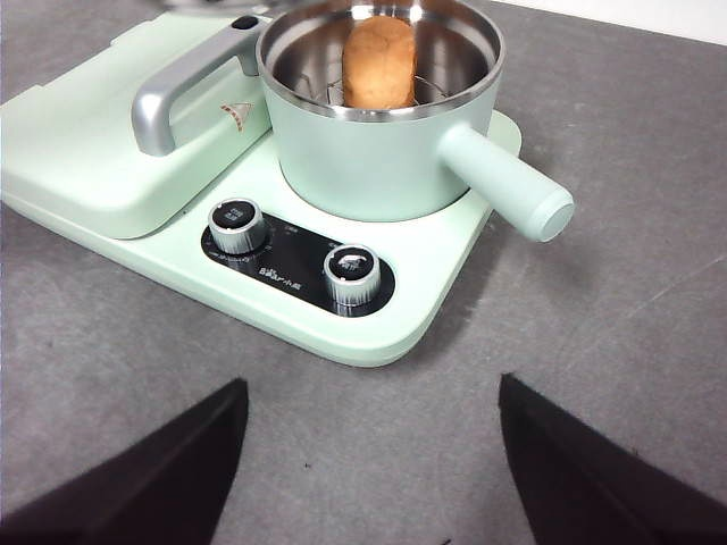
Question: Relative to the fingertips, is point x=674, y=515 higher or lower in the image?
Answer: lower

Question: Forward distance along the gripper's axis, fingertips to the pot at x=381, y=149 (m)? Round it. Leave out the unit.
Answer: 0.20

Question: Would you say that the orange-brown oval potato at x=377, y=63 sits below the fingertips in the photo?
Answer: no

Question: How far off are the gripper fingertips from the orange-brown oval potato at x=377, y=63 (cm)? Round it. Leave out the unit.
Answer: 25

